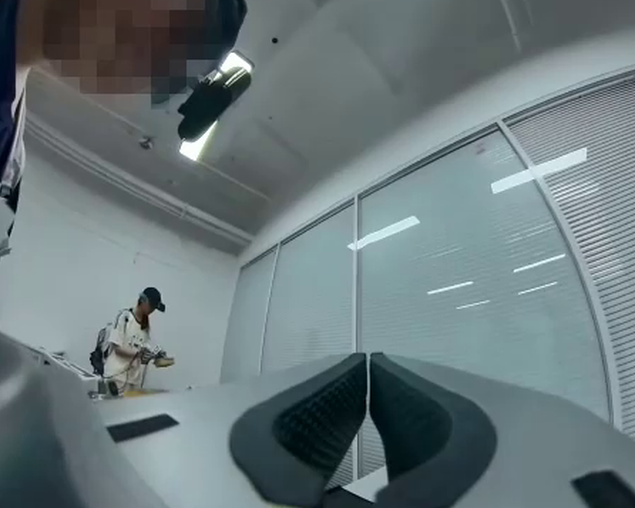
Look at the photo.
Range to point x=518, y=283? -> ~1.9 ft.
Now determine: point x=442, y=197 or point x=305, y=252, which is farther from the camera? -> Point x=305, y=252.
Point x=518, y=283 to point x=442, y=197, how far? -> ~2.0 ft.
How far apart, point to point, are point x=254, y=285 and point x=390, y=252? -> ~5.9 ft.
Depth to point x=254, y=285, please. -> ~8.2 ft.
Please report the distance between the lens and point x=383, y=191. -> ~4.5 ft.
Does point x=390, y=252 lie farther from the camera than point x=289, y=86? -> No.
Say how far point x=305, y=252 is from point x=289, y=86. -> ~6.0 ft.
